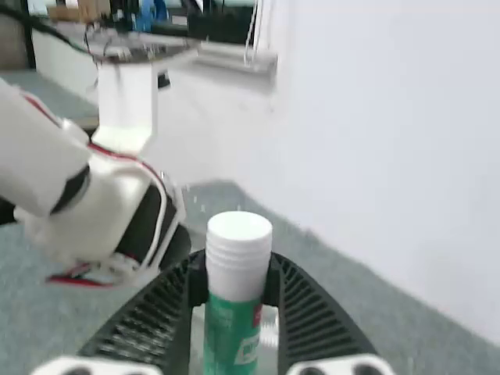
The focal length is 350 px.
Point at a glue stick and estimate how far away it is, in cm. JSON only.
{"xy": [233, 301], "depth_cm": 11.5}
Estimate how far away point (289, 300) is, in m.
0.10
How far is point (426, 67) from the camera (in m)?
0.43
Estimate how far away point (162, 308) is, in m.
0.09
